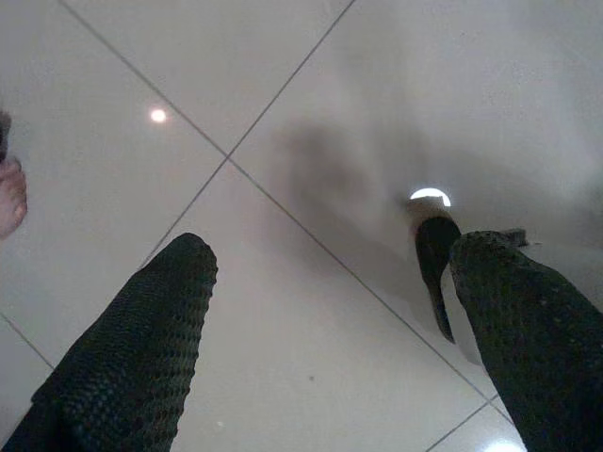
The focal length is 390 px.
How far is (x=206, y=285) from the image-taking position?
0.089 m

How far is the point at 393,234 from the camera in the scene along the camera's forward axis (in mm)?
579

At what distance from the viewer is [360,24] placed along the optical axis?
552mm

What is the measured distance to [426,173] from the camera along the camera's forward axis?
0.566 m

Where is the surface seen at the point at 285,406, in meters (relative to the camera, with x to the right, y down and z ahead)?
(-0.029, 0.304, 0.650)

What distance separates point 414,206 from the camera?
0.569 metres

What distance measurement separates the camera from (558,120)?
531mm

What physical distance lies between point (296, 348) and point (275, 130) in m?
0.353

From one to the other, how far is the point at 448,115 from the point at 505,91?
0.267 ft

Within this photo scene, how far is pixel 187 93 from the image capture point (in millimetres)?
606

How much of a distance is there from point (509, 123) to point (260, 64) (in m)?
0.373

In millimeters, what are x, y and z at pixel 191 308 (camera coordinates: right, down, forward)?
(-23, 17, 79)

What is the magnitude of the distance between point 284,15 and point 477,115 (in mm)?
318

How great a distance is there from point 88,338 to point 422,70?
58.2 centimetres

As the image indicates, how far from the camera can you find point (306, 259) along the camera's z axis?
606 mm

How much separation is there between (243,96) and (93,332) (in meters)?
0.574

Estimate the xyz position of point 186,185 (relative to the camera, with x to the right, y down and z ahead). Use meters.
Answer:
(-0.191, -0.067, 0.628)

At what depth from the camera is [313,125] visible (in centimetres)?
58.1
